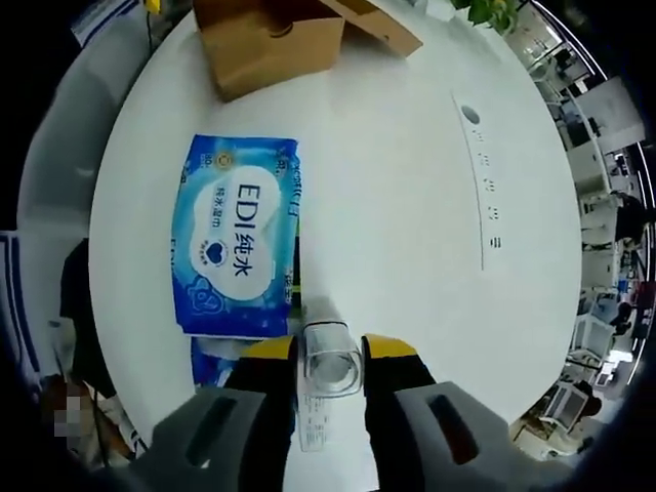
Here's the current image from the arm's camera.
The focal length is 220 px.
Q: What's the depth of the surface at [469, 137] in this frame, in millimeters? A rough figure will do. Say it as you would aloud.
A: Two hundred forty-six millimetres.
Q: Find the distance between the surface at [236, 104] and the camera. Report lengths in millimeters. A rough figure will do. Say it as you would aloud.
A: Two hundred six millimetres.
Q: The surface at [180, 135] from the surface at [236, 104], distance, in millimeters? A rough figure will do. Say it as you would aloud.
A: Seventy-nine millimetres.
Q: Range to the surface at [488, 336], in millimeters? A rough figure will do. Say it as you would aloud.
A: Two hundred twenty-nine millimetres.
